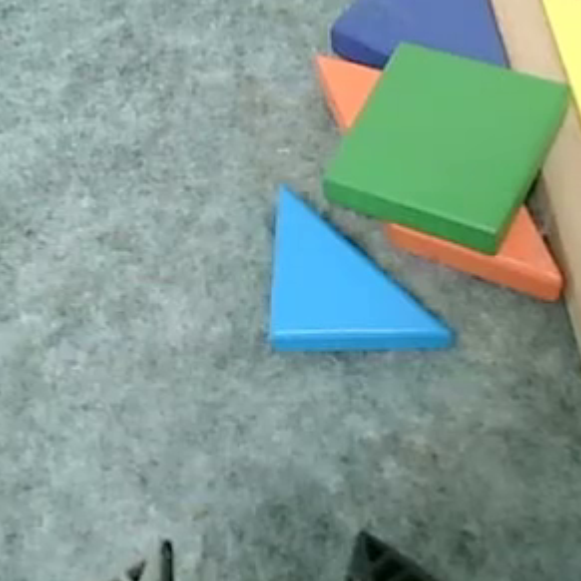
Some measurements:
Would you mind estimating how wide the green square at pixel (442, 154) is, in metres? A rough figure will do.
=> 0.03 metres
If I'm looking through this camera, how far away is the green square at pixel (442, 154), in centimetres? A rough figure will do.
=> 16 centimetres
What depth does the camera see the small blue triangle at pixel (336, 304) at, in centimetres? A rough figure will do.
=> 16 centimetres
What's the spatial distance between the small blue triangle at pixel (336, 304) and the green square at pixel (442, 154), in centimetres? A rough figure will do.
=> 3 centimetres
